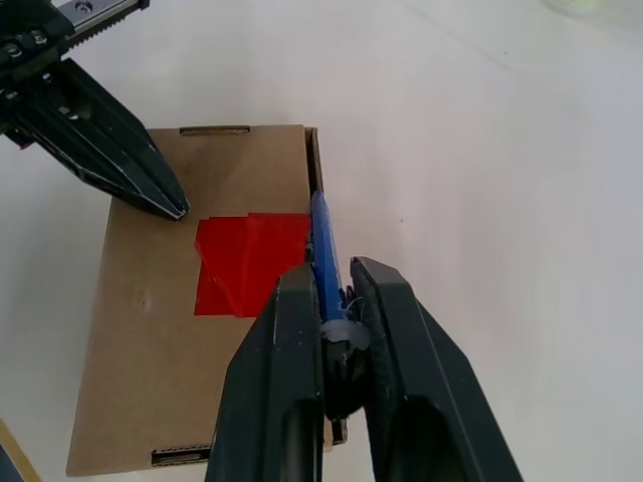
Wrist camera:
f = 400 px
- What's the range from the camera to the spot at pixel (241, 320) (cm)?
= 14.2
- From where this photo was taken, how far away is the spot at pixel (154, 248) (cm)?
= 15.7
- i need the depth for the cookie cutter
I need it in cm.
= No cookie cutter in this image
